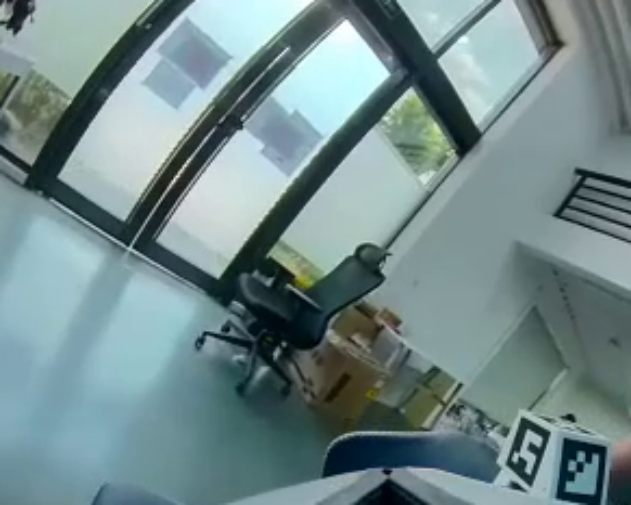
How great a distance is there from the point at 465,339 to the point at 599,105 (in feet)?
11.733

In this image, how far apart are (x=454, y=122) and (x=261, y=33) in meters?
1.878

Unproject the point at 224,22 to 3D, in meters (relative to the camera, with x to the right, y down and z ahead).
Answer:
(-0.692, -1.634, 2.186)

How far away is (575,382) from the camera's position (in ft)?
15.598

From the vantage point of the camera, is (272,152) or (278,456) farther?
(272,152)

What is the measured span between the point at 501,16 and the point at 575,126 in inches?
61.41

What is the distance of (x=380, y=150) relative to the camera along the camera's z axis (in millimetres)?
2906

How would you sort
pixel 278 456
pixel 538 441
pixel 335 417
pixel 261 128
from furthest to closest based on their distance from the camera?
pixel 261 128 → pixel 335 417 → pixel 278 456 → pixel 538 441

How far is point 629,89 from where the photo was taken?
2.818 m

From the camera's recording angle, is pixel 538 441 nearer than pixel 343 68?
Yes

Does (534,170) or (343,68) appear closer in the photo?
(343,68)

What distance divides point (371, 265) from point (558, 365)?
5.547 m

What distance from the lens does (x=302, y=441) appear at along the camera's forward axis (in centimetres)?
165.1

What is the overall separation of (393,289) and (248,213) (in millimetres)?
1474

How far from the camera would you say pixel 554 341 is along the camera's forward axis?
4.620 meters

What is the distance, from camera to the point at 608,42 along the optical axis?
2617mm

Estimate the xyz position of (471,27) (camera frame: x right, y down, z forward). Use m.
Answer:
(1.389, -2.276, 2.727)

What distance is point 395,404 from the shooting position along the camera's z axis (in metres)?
3.158

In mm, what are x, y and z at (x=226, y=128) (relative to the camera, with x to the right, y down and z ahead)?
(-661, -907, 2423)

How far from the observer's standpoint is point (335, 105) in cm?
264.2

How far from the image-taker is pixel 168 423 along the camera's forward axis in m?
1.181

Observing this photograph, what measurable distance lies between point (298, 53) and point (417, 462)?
8.929ft

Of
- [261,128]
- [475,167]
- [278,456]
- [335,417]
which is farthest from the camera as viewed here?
[475,167]
